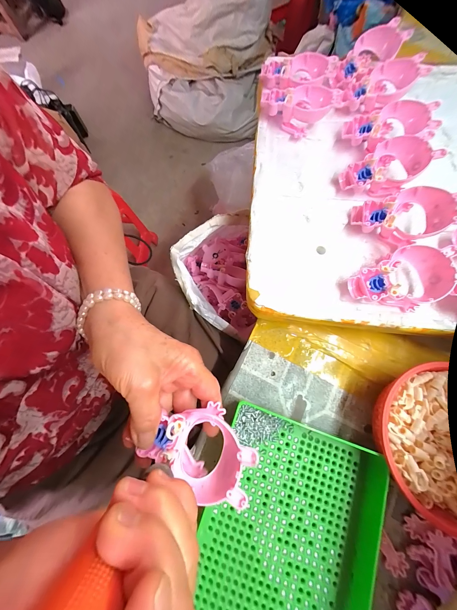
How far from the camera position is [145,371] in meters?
0.171

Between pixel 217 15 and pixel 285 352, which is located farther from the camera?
pixel 217 15

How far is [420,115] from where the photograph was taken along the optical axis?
0.931ft

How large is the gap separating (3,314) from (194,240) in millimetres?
255

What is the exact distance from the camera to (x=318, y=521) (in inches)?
8.50

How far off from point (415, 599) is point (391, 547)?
34mm

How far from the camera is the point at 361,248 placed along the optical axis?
0.277 meters

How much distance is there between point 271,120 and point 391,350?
0.355 m

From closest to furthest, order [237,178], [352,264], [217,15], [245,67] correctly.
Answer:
[352,264], [237,178], [217,15], [245,67]

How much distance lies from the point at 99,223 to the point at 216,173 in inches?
29.96

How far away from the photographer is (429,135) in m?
0.265

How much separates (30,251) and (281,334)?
246 mm

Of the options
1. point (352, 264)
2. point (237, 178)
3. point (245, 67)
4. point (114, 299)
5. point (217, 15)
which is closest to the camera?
point (114, 299)

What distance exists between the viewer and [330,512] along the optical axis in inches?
8.61

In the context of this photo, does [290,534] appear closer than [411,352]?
Yes

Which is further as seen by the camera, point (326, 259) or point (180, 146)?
point (180, 146)

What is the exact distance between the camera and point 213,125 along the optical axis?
44.84 inches

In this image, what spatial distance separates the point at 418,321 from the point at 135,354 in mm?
284

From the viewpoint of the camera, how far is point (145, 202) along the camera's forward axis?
45.20 inches

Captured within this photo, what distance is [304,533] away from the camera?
213 millimetres

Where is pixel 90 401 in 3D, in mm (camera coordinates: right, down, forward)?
(-163, 114, 270)

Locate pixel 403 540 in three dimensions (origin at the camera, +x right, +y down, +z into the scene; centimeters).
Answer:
(16.8, 22.7, 22.0)

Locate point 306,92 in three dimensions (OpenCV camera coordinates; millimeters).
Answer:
(114, -311, 333)
